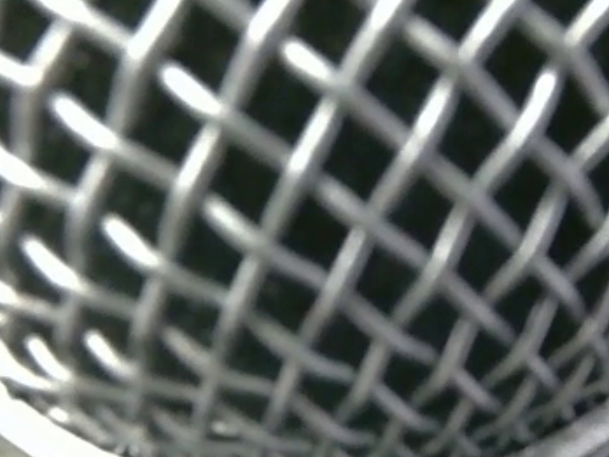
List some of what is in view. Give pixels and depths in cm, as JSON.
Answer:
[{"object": "microphone", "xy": [305, 151], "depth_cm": 4.6}]

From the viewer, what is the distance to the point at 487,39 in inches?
1.72

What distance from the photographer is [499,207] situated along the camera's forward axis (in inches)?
1.87

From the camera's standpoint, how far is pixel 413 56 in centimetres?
4.4

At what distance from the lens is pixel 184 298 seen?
0.050 metres

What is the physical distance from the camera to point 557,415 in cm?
5.8

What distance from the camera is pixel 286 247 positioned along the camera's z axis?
1.89 inches

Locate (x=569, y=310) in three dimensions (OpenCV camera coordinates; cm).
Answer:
(1.9, 0.6, 5.1)

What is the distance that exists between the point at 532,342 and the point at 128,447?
1.27 inches

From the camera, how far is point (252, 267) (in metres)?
0.048

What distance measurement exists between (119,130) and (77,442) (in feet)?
0.095

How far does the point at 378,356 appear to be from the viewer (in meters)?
0.050

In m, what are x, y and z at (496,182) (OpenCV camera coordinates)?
(0.012, -0.003, 0.046)
